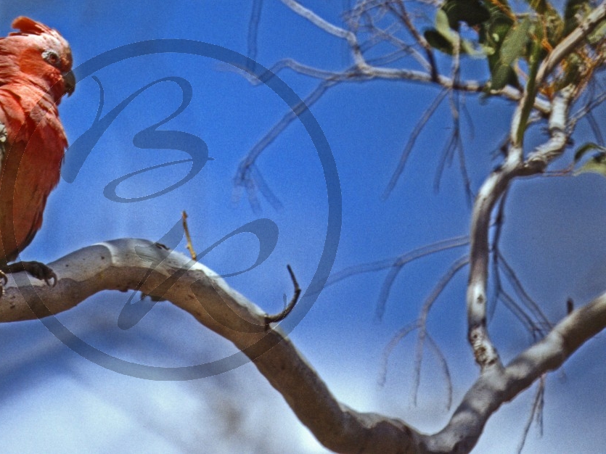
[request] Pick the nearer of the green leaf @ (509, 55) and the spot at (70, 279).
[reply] the spot at (70, 279)
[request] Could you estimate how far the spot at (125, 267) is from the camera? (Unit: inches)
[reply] 33.0 in
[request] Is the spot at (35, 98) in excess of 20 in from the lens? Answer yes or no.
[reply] yes
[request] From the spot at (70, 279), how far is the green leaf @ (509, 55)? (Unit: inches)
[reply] 16.6 in
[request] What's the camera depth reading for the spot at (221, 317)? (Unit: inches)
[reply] 33.5 in
